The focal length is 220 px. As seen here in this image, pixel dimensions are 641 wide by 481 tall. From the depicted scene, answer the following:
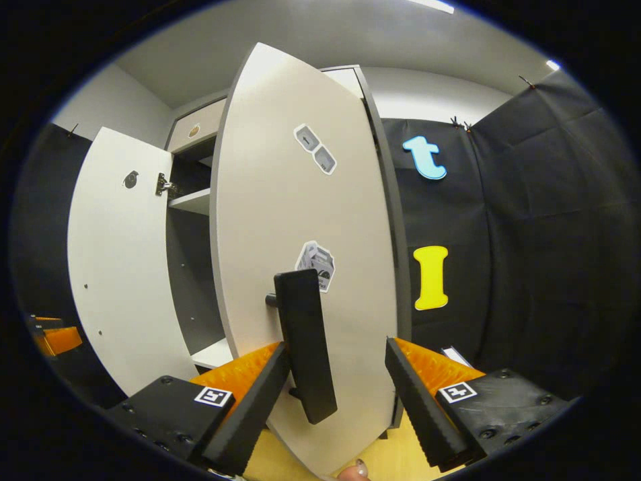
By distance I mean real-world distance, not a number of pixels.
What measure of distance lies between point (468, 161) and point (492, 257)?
0.619m

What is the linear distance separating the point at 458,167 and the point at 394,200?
0.980 meters

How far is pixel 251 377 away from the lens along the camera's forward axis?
88 millimetres

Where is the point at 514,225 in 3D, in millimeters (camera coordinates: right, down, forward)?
(908, -89, 699)

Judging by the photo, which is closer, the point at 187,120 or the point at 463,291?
the point at 187,120

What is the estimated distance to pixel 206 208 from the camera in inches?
20.43

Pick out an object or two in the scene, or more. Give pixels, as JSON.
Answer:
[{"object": "black handle", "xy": [305, 344]}]

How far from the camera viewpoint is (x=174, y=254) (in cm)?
44.0

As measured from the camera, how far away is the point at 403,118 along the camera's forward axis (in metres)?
1.018

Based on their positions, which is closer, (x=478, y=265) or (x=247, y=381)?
(x=247, y=381)

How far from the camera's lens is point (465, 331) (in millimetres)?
859

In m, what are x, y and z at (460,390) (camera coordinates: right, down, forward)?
(0.056, 0.070, 0.052)

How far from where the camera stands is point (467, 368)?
0.239ft

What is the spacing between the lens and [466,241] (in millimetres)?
902

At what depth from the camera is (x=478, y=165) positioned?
0.899 metres

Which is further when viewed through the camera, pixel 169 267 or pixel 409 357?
pixel 169 267

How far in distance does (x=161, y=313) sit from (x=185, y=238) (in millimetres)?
231

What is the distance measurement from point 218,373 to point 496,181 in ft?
4.127
